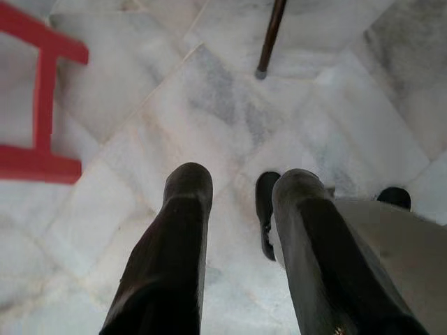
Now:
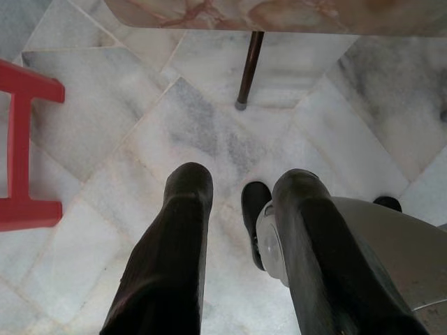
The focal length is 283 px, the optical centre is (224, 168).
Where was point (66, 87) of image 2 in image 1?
[90, 49]
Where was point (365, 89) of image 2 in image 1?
[390, 63]
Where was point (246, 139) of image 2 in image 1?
[264, 109]
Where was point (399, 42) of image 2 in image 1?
[431, 14]
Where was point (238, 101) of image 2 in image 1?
[258, 70]
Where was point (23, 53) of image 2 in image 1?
[50, 15]
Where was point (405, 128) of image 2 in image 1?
[430, 105]
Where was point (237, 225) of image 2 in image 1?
[250, 194]
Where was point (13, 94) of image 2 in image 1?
[40, 50]
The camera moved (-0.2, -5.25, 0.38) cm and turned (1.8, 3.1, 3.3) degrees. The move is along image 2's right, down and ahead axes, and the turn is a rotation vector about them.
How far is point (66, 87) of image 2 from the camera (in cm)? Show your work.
In image 1: (90, 49)
Lens distortion: small
With the camera's turn undone = (90, 49) rotated by (-1.8, -3.1, -3.3) degrees = (66, 65)
Disparity in y = 65 - 87 = -22 px
Pixels from centre = 65 - 168 = -103 px
Depth = (focal length · move down - pixels from centre · move ahead) / disparity = (283 · (-5.25) - (-103) · 0.38) / (-22) = (-1485.75 - (-39.14)) / (-22) = -1446.61 / (-22) = 65.8 cm
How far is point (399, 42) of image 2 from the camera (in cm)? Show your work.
In image 1: (431, 14)
Lens distortion: small
With the camera's turn undone = (431, 14) rotated by (-1.8, -3.1, -3.3) degrees = (397, 20)
Disparity in y = 20 - 42 = -22 px
Pixels from centre = 20 - 168 = -148 px
Depth = (focal length · move down - pixels from centre · move ahead) / disparity = (283 · (-5.25) - (-148) · 0.38) / (-22) = (-1485.75 - (-56.24)) / (-22) = -1429.51 / (-22) = 65.0 cm
